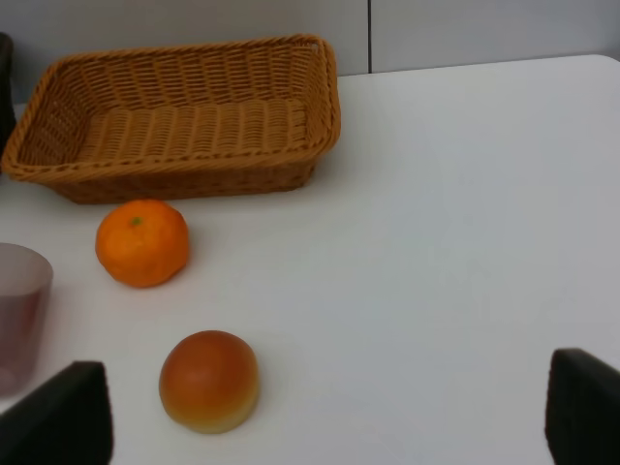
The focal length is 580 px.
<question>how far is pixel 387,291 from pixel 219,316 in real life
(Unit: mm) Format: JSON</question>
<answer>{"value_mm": 129}</answer>
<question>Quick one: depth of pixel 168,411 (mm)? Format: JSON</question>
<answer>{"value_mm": 370}</answer>
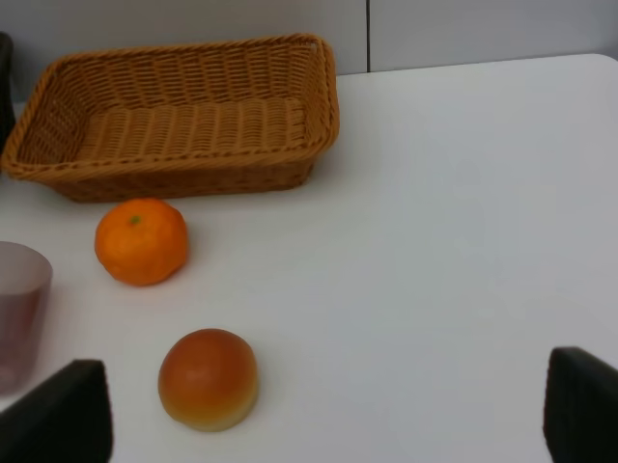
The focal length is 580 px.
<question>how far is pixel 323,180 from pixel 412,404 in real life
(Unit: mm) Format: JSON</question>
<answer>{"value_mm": 225}</answer>
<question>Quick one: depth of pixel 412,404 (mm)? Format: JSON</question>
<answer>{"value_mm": 378}</answer>
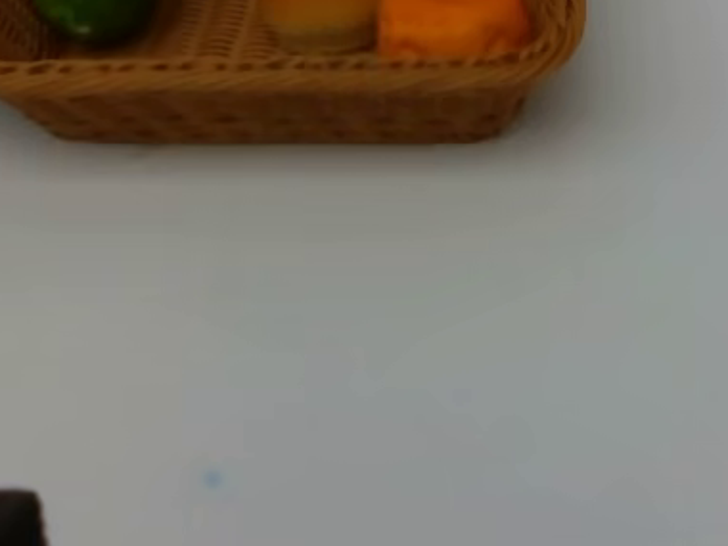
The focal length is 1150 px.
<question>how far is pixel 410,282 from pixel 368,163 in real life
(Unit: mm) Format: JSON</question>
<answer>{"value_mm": 77}</answer>
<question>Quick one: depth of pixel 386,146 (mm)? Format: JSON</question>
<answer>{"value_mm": 548}</answer>
